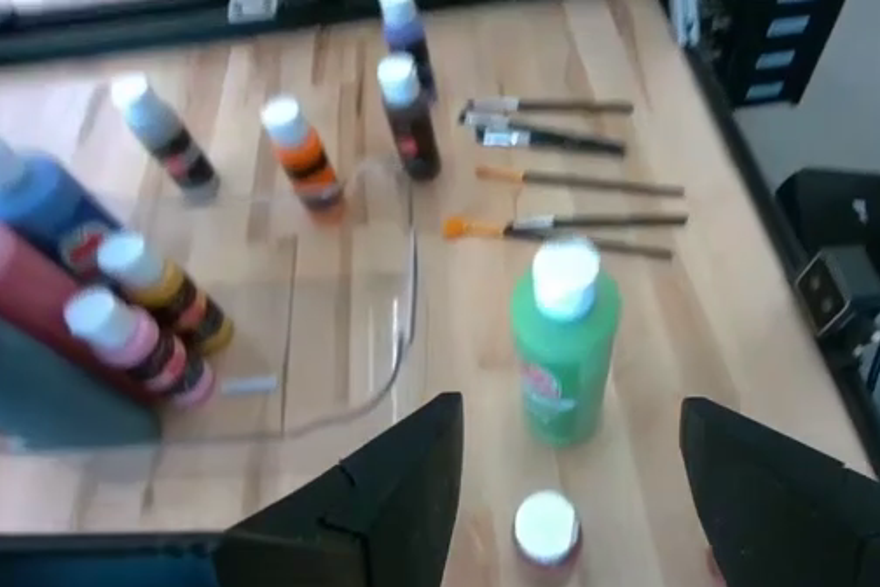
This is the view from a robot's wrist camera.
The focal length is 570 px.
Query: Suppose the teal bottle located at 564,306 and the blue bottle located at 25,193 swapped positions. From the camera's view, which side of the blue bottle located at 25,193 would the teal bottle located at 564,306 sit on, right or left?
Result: left
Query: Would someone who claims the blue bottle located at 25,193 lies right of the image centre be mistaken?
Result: yes
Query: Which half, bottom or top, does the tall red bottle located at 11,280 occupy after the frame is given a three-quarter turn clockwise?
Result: bottom
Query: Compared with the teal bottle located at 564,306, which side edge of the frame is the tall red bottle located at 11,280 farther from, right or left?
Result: right
